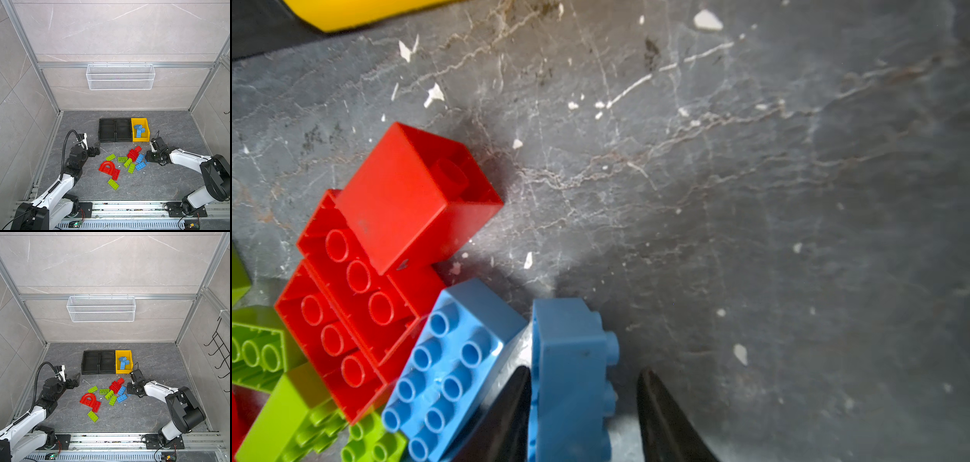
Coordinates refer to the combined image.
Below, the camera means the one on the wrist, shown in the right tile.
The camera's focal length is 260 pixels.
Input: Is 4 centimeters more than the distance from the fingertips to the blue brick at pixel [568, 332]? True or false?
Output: True
